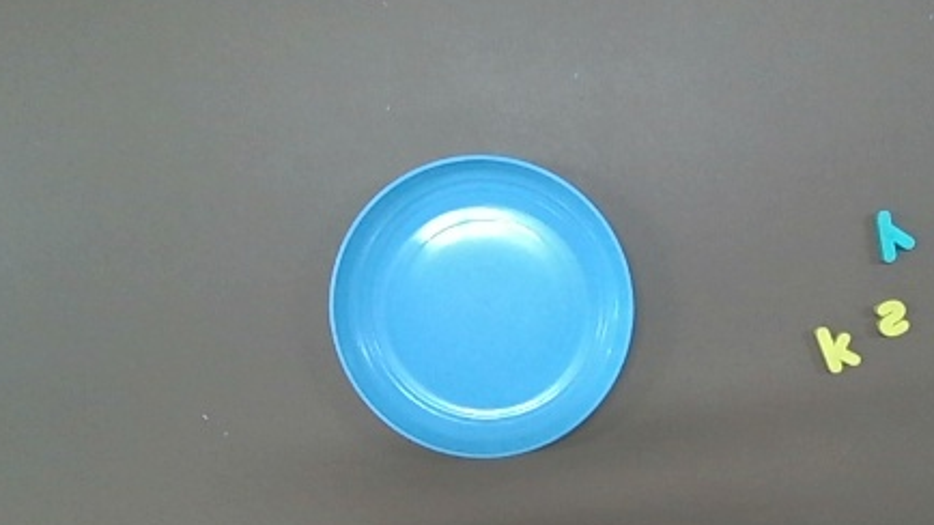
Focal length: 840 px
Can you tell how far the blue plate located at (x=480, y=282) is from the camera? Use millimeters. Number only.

559

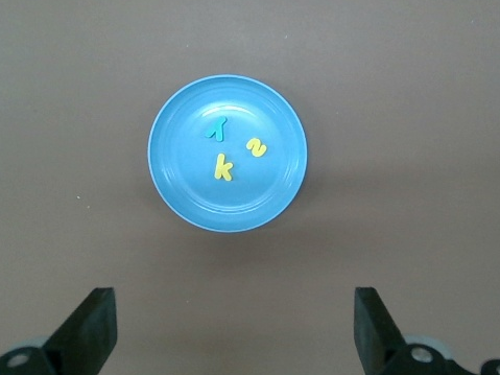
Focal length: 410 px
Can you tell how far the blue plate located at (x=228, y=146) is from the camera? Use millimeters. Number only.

520

